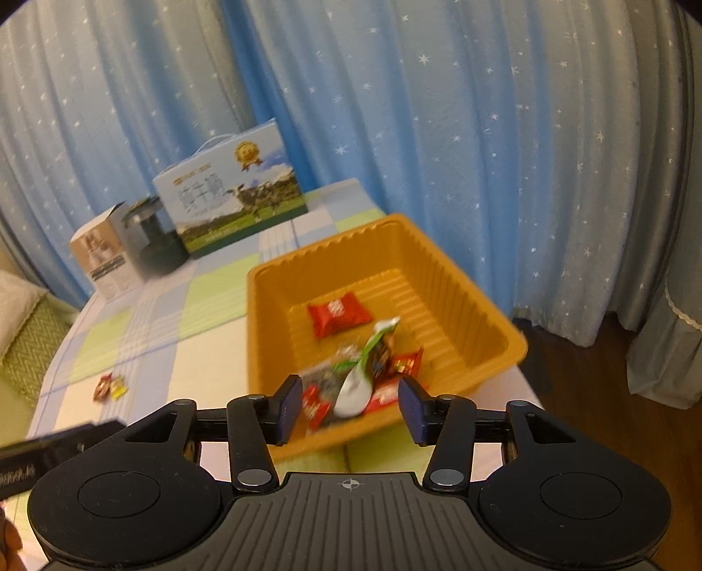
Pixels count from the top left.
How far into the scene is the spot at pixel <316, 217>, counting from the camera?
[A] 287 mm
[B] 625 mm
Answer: [B] 625 mm
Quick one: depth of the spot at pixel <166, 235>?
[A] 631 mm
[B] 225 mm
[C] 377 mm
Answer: [A] 631 mm
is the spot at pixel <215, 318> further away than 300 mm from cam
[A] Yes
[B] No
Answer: [A] Yes
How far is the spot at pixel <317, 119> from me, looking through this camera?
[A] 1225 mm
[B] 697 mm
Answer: [B] 697 mm
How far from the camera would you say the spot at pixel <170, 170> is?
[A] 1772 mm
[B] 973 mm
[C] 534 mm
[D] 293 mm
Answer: [C] 534 mm
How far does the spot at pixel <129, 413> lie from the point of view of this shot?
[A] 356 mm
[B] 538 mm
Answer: [A] 356 mm
